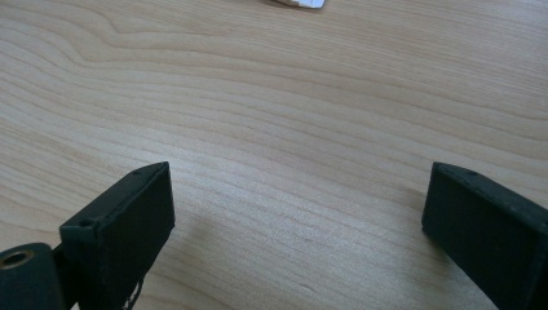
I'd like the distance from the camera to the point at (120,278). About 2.5 in.
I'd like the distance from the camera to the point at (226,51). About 5.9 in.
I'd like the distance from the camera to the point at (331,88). About 5.2 in.
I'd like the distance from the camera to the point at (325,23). About 6.0 in.
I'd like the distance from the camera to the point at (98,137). About 5.1 in.
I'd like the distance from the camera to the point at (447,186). About 3.0 in.
